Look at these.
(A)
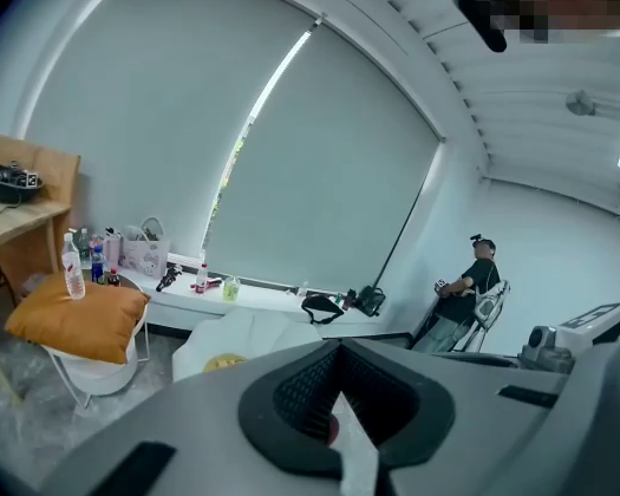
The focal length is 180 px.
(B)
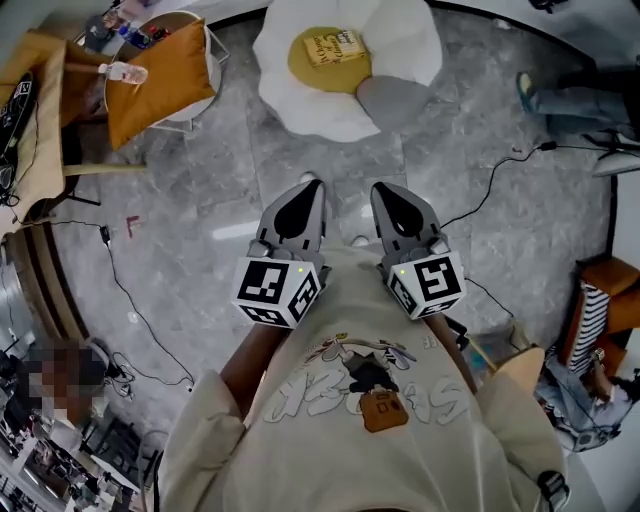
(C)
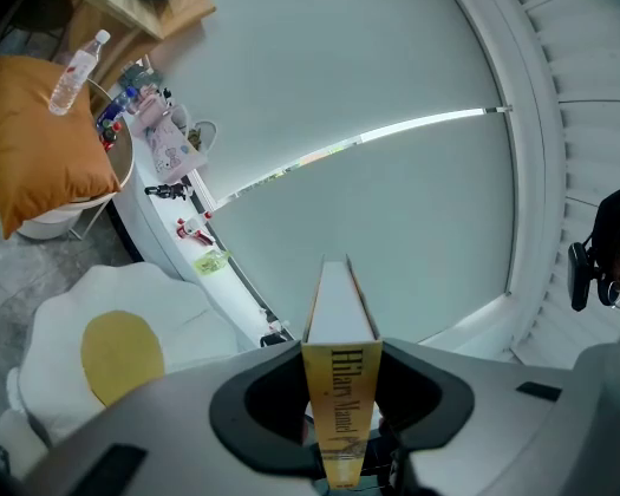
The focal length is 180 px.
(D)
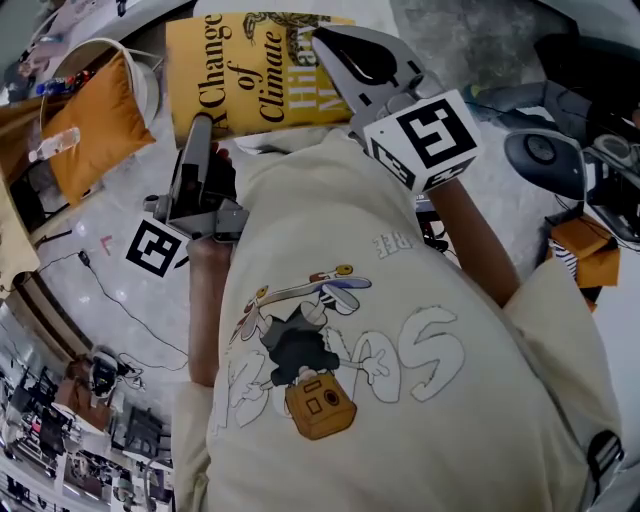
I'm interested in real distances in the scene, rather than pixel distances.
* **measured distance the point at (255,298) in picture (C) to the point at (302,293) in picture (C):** 0.30 meters
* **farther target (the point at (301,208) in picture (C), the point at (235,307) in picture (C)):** the point at (235,307) in picture (C)
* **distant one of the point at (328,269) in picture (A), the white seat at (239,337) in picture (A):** the point at (328,269) in picture (A)
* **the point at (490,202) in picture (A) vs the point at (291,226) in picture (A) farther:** the point at (490,202) in picture (A)
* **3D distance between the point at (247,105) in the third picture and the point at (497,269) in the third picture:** 2.11 meters
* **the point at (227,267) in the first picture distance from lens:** 1.26 meters
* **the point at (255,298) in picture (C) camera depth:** 1.10 meters
